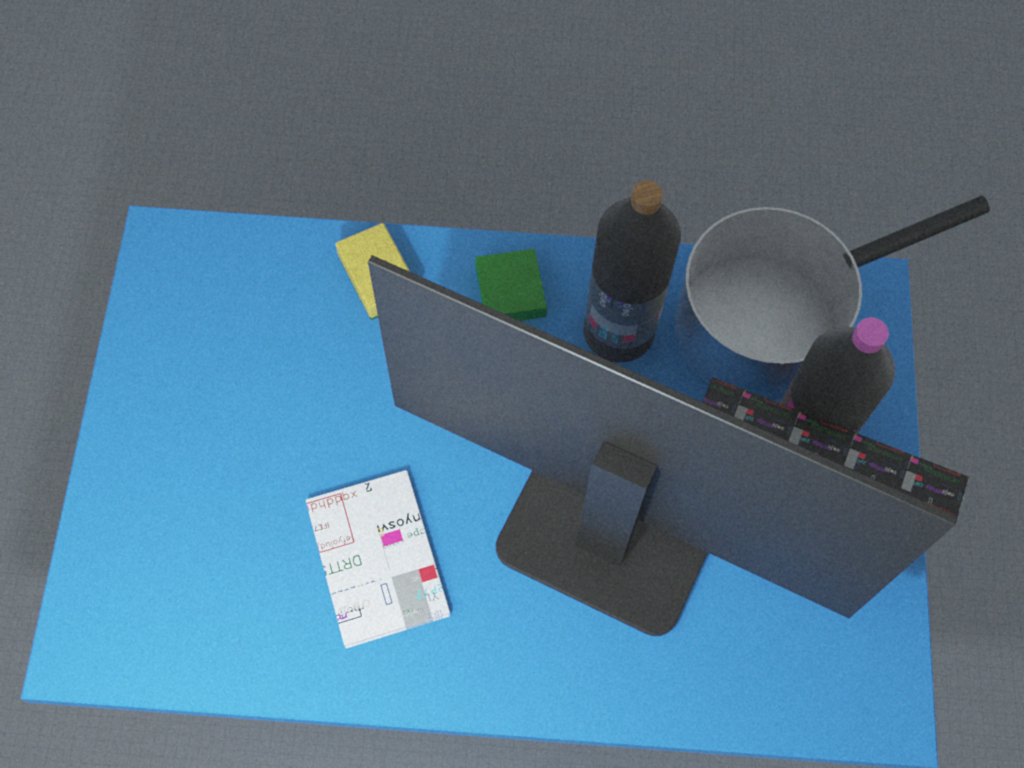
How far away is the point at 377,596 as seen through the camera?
140.0 cm

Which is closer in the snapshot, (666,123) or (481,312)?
(481,312)

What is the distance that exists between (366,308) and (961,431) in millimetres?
1368

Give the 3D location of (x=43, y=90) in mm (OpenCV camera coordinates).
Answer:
(-993, -622, 2701)

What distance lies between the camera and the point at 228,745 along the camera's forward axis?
2174 mm

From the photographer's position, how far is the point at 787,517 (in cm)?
114.8

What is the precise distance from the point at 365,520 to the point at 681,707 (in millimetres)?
403

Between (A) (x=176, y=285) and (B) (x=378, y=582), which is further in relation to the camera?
(A) (x=176, y=285)

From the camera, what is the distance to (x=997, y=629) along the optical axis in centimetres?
227.0

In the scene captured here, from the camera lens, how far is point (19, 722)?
2184 mm

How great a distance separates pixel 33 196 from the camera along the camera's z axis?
8.522 ft

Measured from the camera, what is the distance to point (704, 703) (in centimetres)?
137.3

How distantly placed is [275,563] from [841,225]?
5.202 ft

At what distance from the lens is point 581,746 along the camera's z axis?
2181 mm

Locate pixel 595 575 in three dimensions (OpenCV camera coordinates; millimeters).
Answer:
(93, 213, 1417)

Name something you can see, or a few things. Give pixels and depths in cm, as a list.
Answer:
- pot (778, 291): 156.8 cm
- book (377, 559): 141.6 cm

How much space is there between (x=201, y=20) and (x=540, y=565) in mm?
1827

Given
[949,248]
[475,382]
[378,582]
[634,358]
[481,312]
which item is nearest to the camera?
[481,312]
